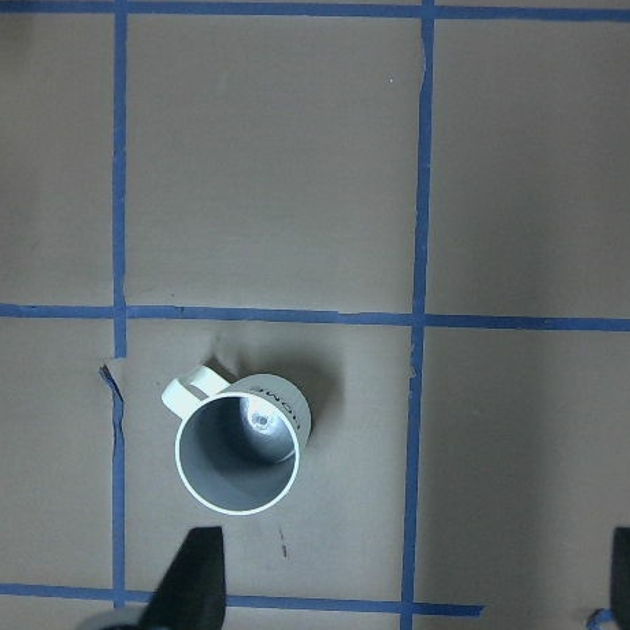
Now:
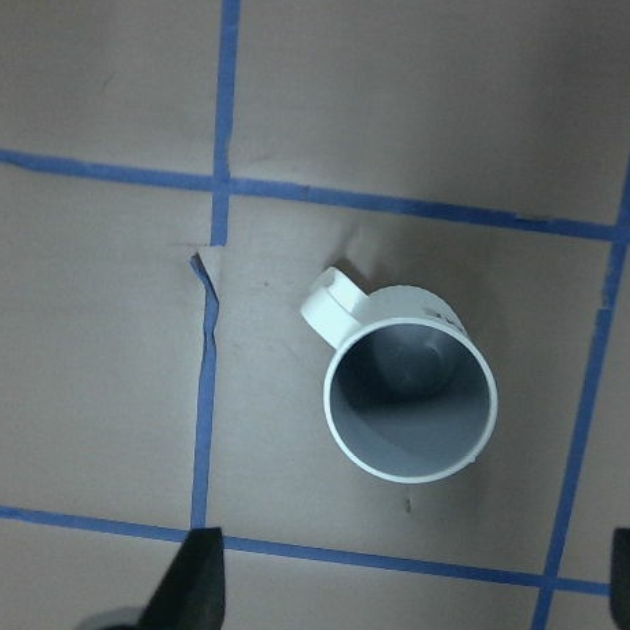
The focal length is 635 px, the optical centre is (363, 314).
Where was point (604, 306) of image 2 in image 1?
[414, 375]
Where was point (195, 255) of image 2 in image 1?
[103, 366]
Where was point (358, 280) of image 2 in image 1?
[223, 373]
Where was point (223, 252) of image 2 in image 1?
[124, 362]
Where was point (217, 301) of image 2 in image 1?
[122, 400]
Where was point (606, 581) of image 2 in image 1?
[457, 603]
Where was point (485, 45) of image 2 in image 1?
[297, 198]
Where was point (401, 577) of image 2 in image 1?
[289, 615]
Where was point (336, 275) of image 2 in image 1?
[201, 370]
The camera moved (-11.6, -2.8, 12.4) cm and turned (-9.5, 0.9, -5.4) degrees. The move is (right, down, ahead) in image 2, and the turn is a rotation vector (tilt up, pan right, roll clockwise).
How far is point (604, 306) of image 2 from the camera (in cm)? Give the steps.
Match in image 1: (414, 375)
Lens distortion: small
Without the rotation = (414, 375) rotated by (9.5, -0.9, 5.4) degrees = (403, 274)
Disparity in x = 403 - 604 = -201 px
Pixels from centre = 403 - 363 = 40 px
Depth = (focal length · move right - pixels from centre · move ahead) / disparity = (635 · (-11.6) - 40 · 12.4) / (-201) = (-7366 - 496) / (-201) = -7862 / (-201) = 39.1 cm
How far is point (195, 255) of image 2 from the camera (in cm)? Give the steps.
Match in image 1: (103, 366)
Lens distortion: small
Without the rotation = (103, 366) rotated by (9.5, -0.9, 5.4) degrees = (92, 235)
Disparity in x = 92 - 195 = -103 px
Pixels from centre = 92 - 363 = -271 px
Depth = (focal length · move right - pixels from centre · move ahead) / disparity = (635 · (-11.6) - (-271) · 12.4) / (-103) = (-7366 - (-3360.4)) / (-103) = -4005.6 / (-103) = 38.9 cm
